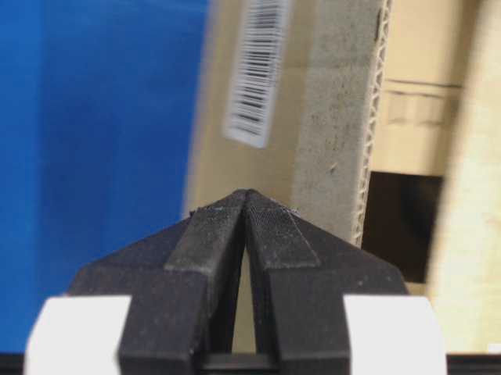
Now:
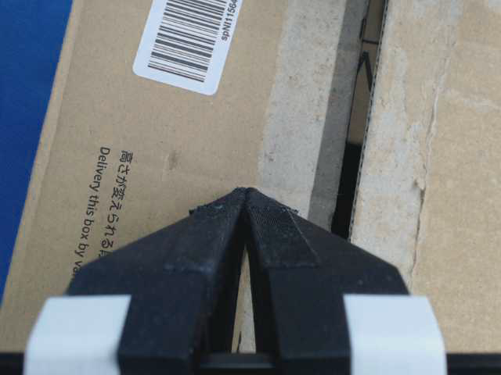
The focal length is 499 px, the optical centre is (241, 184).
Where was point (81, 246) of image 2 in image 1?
hidden
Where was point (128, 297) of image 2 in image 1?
on the gripper
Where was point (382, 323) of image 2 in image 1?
on the gripper
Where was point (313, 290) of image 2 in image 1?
on the gripper
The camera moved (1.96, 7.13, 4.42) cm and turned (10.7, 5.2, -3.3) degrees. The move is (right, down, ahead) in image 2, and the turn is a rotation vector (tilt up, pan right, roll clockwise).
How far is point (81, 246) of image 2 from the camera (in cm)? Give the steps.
Match in image 1: hidden, so can't triangulate
Depth by eye ≈ 15.7 cm
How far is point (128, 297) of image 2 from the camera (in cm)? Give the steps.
Match in image 1: it moves with the camera, so can't triangulate
Depth by eye ≈ 7.1 cm
